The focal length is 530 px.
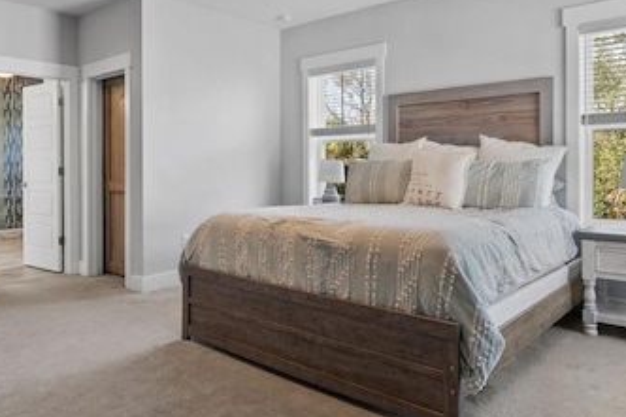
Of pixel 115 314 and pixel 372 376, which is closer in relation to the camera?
pixel 372 376

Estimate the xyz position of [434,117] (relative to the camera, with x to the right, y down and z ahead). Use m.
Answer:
(1.07, -0.79, 4.44)

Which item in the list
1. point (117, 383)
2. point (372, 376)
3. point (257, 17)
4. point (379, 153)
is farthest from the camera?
point (257, 17)

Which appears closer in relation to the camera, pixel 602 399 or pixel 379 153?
pixel 602 399

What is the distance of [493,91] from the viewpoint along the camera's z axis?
4.06m

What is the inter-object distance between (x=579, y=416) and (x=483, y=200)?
1501mm

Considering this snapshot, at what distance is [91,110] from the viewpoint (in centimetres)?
551

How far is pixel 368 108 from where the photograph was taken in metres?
5.12

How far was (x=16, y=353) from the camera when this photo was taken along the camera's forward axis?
10.9 feet

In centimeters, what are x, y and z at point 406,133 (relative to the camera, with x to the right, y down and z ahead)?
(86, -69, 465)

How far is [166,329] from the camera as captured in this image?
12.1ft

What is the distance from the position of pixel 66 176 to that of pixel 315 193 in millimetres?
2529

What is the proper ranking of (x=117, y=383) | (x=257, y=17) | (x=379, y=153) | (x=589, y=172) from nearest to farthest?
(x=117, y=383), (x=589, y=172), (x=379, y=153), (x=257, y=17)

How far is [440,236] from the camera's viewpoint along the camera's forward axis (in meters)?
2.20

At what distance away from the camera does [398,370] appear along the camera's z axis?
7.46 ft

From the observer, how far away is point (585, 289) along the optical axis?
3.27m

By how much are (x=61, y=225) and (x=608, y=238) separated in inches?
201

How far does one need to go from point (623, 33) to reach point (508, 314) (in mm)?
2354

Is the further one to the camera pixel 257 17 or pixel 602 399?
pixel 257 17

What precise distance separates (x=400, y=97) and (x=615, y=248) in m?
2.32

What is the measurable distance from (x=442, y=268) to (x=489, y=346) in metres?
0.34

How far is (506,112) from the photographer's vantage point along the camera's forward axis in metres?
4.00

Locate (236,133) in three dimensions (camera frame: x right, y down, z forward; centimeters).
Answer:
(-75, -79, 545)
